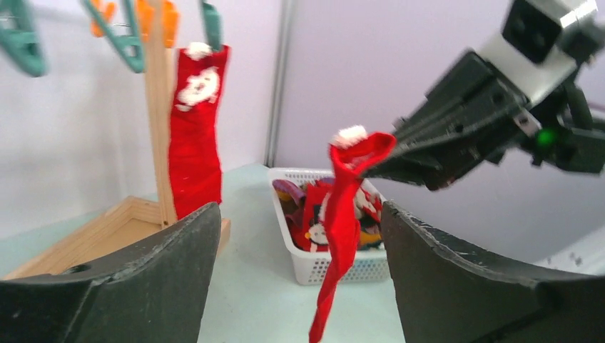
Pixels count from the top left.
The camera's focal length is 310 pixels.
### If the photo were rotated a quarter turn counterclockwise, would the teal clothespin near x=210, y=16 end up nearer the top or bottom?
bottom

### When the sock near x=194, y=162 is dragged toward the photo's centre, which side of it leads, right or left?
right

### Which is safer from a crop that removes the bottom part of the photo, the teal clothespin or the sock near x=194, y=162?
the teal clothespin

### To approach the teal clothespin from its side facing toward the gripper, should you come in from the left or right, in the camera's view?
right

